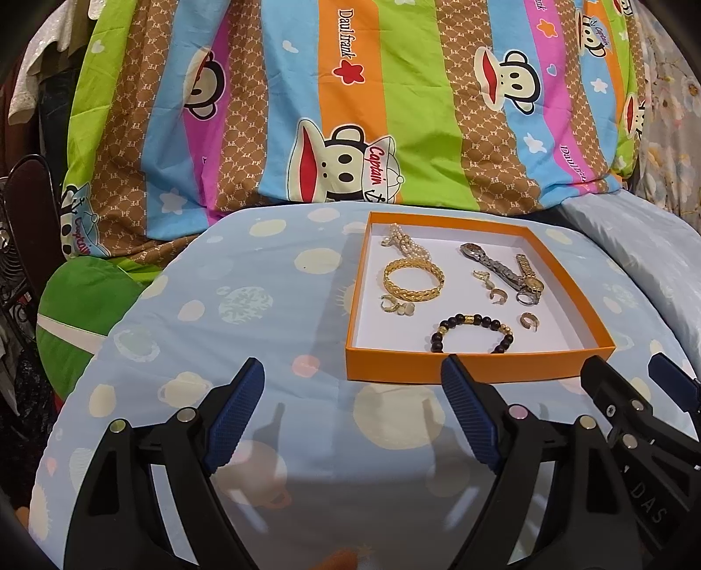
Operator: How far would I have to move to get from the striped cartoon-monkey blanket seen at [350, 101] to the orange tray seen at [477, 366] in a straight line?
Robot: 0.502 m
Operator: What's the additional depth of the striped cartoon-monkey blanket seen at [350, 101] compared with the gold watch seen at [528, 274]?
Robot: 0.188 m
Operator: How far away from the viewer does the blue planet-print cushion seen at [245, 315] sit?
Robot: 0.217 m
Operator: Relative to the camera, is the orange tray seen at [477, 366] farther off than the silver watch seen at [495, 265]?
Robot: no
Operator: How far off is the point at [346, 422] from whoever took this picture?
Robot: 0.143 m
